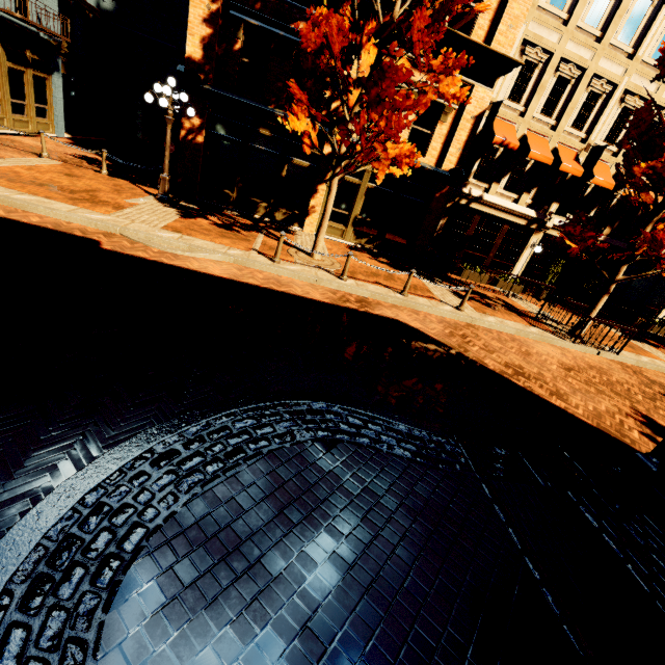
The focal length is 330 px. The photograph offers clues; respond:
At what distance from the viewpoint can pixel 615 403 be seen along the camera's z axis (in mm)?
8047

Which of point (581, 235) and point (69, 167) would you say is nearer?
point (581, 235)

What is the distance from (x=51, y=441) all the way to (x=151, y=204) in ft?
32.8

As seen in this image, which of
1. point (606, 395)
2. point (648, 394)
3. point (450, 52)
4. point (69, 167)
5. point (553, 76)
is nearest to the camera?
point (450, 52)

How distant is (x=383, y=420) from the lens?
4652 millimetres

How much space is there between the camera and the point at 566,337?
11.8 m

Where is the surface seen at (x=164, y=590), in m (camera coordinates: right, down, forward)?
(-1.19, 1.83, 2.35)

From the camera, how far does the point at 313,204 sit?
45.7 feet

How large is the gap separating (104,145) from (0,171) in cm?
1346

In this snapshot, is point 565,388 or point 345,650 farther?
point 565,388

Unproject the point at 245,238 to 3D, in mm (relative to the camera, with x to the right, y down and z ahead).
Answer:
(-2803, -3038, 10742)

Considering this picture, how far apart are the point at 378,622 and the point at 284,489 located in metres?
1.33

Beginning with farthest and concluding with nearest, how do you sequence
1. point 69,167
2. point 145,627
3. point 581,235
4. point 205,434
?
point 69,167
point 581,235
point 205,434
point 145,627

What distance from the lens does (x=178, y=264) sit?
7586 millimetres

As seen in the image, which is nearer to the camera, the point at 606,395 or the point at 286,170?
the point at 606,395

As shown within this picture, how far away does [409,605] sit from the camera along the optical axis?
2.63 meters

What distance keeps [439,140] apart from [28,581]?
634 inches

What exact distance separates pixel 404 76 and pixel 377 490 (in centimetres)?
827

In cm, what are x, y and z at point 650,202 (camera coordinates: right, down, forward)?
(956, -391, 998)

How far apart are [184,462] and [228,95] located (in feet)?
43.1

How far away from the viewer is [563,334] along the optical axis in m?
12.1

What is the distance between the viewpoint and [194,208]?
40.1 ft

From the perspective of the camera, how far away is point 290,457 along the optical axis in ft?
12.2
